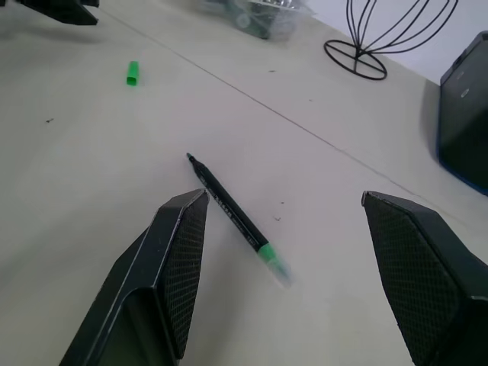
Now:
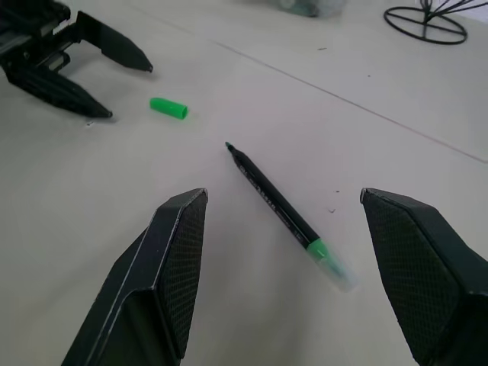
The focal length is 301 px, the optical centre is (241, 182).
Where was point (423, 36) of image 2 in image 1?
[354, 70]
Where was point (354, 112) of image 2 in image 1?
[297, 132]
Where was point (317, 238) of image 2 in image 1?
[266, 242]
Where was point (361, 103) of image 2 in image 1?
[303, 124]
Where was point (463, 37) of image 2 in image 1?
[384, 75]
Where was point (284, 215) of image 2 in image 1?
[239, 222]
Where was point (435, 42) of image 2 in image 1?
[362, 76]
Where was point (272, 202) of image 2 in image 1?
[229, 210]
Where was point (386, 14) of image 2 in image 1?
[326, 46]
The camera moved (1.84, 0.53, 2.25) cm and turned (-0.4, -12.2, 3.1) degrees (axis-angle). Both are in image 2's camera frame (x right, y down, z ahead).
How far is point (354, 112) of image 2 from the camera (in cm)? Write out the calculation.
Match in image 1: (297, 132)
Lens distortion: small
Corrected for the turn = (297, 132) rotated by (0.4, 12.2, -3.1) degrees = (364, 122)
Shift in x = 364 − 354 = 10 px
Pixels from centre = 364 − 241 = 123 px
Depth = (focal length × move right − pixels from centre × move ahead) ÷ shift = (301 × 1.84 − 123 × 2.25) ÷ 10 = (553.84 − 276.75) ÷ 10 = 277.09 ÷ 10 = 27.7 cm
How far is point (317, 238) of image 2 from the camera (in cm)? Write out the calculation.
Match in image 1: (266, 242)
Lens distortion: small
Corrected for the turn = (266, 242) rotated by (0.4, 12.2, -3.1) degrees = (336, 239)
Shift in x = 336 − 317 = 19 px
Pixels from centre = 336 − 241 = 95 px
Depth = (focal length × move right − pixels from centre × move ahead) ÷ shift = (301 × 1.84 − 95 × 2.25) ÷ 19 = (553.84 − 213.75) ÷ 19 = 340.09 ÷ 19 = 17.9 cm
